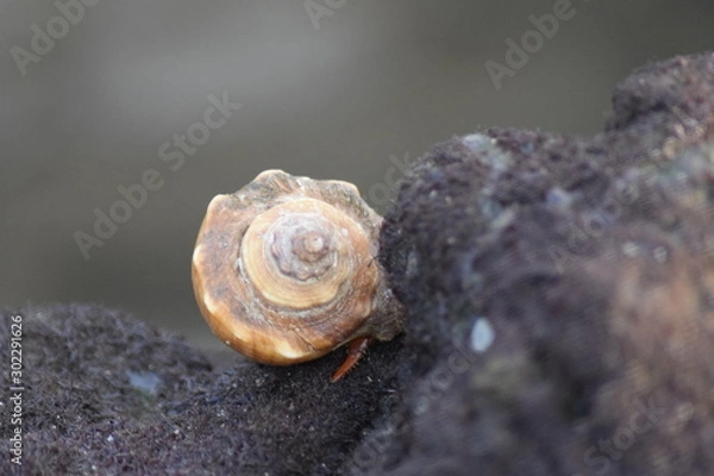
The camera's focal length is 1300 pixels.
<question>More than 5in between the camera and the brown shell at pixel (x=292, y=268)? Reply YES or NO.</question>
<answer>YES.</answer>
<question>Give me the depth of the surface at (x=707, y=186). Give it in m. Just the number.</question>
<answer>0.155</answer>
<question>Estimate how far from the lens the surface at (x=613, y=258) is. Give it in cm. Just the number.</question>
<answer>15.0</answer>
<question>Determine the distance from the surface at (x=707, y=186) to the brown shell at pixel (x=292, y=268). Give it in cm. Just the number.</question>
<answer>6.5</answer>
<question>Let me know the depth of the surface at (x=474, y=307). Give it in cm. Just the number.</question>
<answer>15.6</answer>
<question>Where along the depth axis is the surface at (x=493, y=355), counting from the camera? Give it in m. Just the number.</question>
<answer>0.152</answer>
